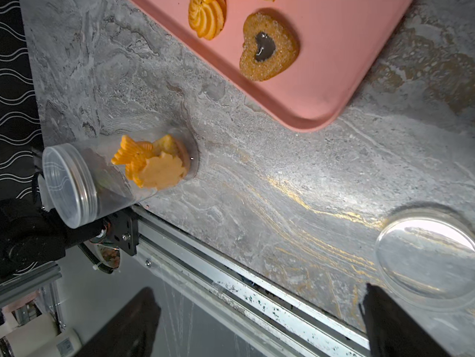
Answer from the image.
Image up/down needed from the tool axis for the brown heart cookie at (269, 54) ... up
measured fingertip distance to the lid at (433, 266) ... 144 mm
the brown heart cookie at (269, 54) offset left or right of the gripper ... right: 4 mm
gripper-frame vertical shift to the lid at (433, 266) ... down: 52 mm
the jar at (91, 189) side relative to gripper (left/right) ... left
